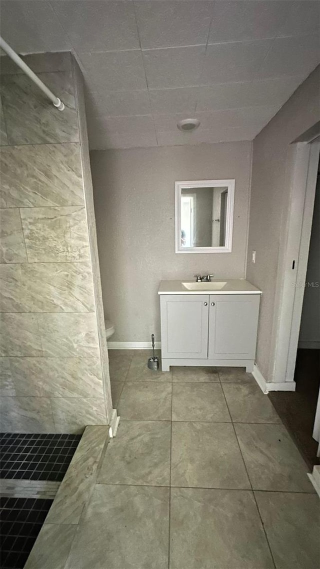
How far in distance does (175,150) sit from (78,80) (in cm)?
125

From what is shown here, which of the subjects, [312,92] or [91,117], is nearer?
[312,92]

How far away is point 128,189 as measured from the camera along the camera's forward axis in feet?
7.72

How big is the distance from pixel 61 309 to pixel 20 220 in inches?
22.0

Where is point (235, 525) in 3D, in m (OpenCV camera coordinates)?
(0.37, 1.16, 1.06)

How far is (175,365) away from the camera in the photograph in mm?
2221

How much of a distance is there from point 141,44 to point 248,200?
164cm

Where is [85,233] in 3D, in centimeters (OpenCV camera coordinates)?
(-42, -29, 124)

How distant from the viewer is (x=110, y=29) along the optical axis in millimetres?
968

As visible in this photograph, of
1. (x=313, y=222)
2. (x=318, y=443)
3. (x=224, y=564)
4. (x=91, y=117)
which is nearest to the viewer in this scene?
(x=224, y=564)

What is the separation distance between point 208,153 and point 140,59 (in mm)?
1257

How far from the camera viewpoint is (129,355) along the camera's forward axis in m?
2.60

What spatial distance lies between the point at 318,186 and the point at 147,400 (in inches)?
102

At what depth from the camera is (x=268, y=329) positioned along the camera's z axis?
6.20 feet

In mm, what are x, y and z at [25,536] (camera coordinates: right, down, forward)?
(-648, 1213, 1054)

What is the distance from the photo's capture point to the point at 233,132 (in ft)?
6.53

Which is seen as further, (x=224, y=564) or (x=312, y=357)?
(x=312, y=357)

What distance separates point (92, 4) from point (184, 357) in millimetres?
2319

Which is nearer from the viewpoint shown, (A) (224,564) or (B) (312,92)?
(A) (224,564)

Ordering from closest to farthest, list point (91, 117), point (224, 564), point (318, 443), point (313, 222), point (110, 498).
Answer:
point (224, 564)
point (110, 498)
point (318, 443)
point (91, 117)
point (313, 222)

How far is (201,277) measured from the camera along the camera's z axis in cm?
245

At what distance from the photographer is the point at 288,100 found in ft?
4.92

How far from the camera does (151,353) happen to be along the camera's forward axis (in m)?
2.62
